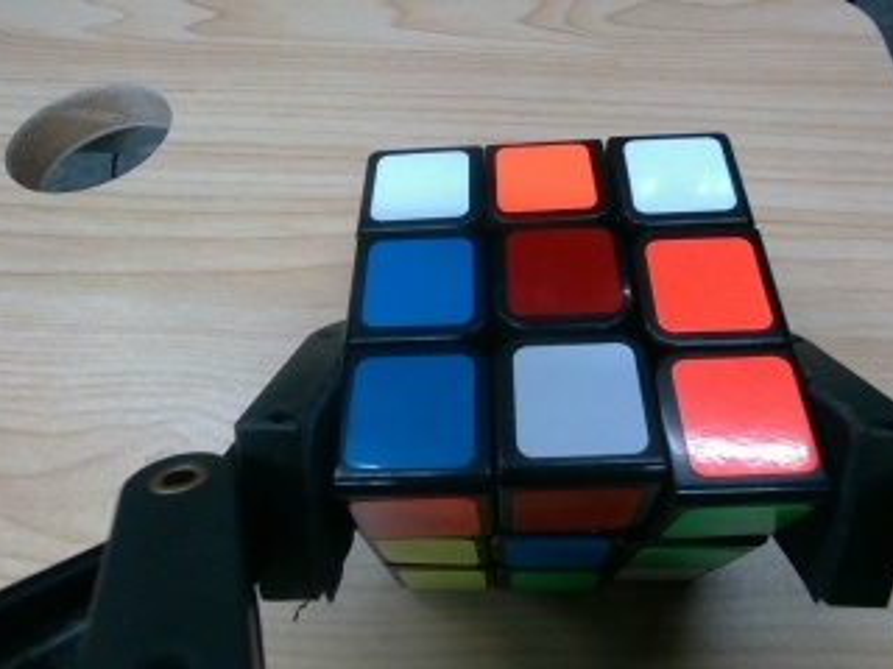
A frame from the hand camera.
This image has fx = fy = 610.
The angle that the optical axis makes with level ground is 58 deg.
